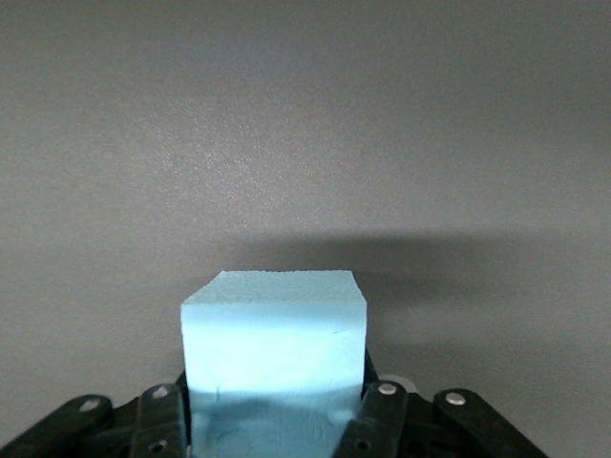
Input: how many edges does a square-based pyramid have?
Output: 8 edges
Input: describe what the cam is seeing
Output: A pale blue, foam-like block sits brightly lit between black gripper fingers, with a plain grey surface behind it and a shadow to the right.
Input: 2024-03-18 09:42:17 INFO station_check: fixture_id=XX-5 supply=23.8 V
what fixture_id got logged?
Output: XX-5
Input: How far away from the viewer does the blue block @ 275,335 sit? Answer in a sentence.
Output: The distance from the camera to the blue block @ 275,335 is 11.1 centimetres.
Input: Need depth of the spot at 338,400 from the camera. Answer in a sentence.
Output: Looking through the camera, the spot at 338,400 is about 11.5 centimetres away.
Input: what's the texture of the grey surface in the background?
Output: fine, slightly grainy speckle
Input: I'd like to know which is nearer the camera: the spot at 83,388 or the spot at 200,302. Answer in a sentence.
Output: Between the spot at 83,388 and the spot at 200,302, the one more in the foreground is the spot at 200,302.
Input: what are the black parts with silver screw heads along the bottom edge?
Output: They look like the fingers of the gripper.
